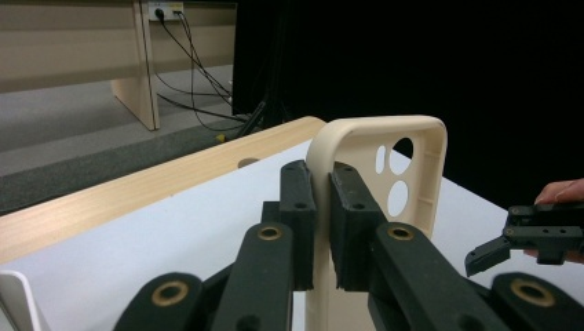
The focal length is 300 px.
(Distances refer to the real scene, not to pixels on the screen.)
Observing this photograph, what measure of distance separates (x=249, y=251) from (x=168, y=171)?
44.8 cm

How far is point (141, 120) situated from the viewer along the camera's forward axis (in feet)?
5.783

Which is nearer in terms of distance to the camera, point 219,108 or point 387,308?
point 387,308

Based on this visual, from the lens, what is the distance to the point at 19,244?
33.4 centimetres

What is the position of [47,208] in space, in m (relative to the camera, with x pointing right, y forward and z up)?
(-0.312, 0.379, -0.055)

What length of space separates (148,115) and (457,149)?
1.538 meters

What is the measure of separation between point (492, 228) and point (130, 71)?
1.602 metres

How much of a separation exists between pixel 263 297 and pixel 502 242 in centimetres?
26.9

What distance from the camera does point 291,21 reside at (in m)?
1.313

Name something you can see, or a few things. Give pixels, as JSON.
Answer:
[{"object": "case", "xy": [415, 171]}]

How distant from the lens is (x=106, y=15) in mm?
1279

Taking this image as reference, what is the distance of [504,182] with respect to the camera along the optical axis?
938mm

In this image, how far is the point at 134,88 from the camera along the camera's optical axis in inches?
66.09

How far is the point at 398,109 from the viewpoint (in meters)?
1.121

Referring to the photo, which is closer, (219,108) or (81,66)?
(81,66)

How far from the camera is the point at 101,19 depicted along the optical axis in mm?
1275

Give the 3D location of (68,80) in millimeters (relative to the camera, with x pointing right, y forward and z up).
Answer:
(-994, 1317, 379)

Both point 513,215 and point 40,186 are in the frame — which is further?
point 40,186
